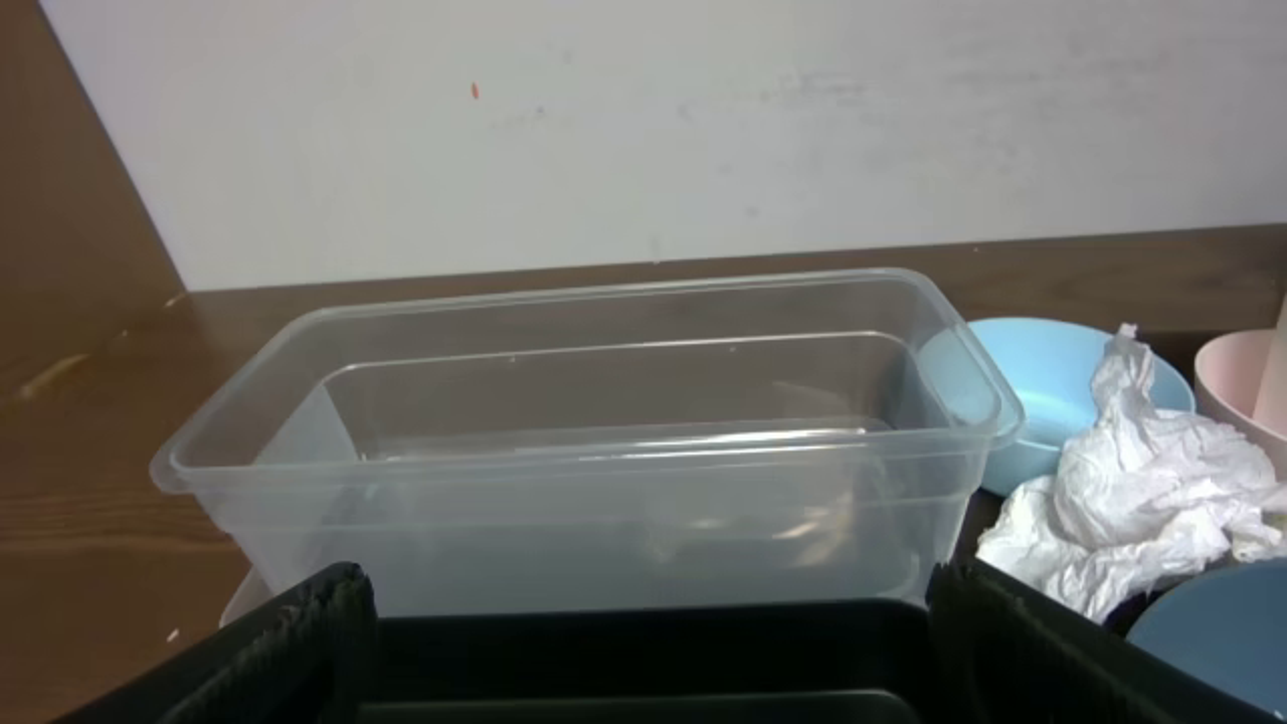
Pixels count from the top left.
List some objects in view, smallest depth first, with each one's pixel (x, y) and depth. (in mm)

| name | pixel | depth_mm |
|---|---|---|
| black plastic tray | [857, 660] | 243 |
| crumpled white plastic bag | [1147, 495] | 247 |
| pink bowl | [1229, 369] | 332 |
| clear plastic container | [326, 342] | 342 |
| light blue bowl | [1050, 365] | 363 |

